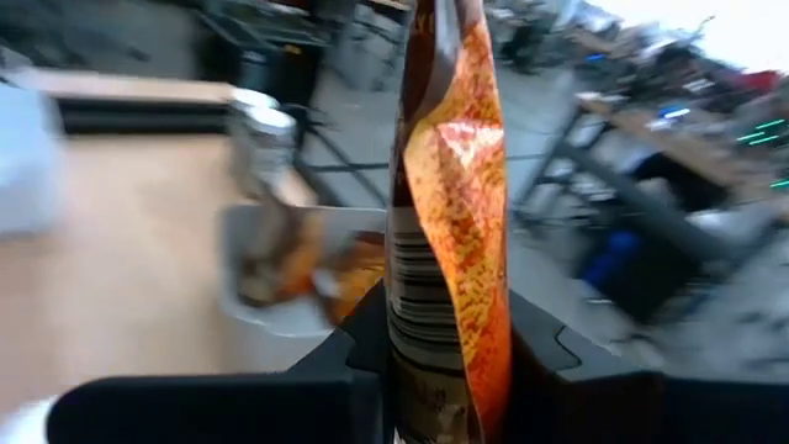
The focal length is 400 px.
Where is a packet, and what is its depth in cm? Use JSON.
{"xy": [448, 295], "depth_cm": 6.2}
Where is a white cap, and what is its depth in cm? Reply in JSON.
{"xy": [269, 121], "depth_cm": 46.8}
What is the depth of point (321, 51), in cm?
239.3
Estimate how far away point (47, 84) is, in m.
0.54
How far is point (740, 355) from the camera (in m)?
2.18
